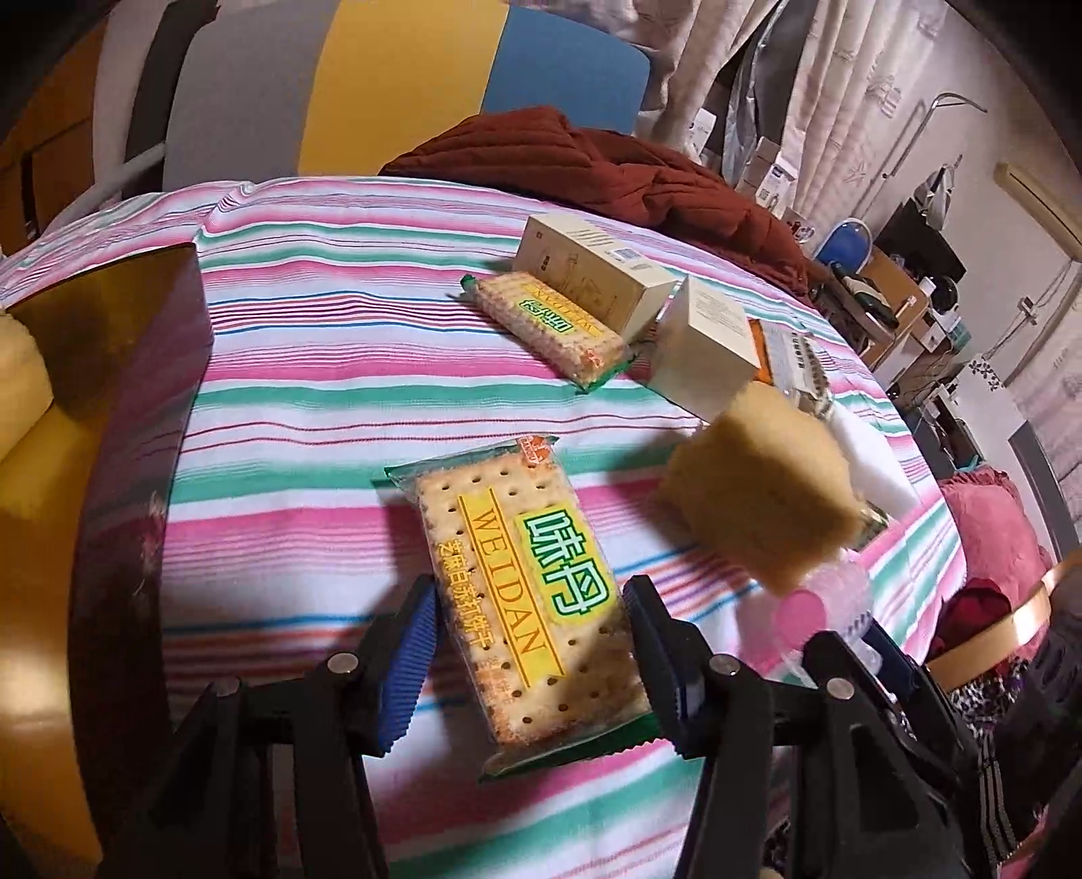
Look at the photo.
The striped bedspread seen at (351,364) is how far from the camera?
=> About 176mm from the camera.
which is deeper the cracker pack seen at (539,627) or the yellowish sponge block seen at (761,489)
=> That would be the yellowish sponge block.
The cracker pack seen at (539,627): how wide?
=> 47mm wide.
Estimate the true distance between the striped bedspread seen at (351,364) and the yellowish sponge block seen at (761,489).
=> 182mm
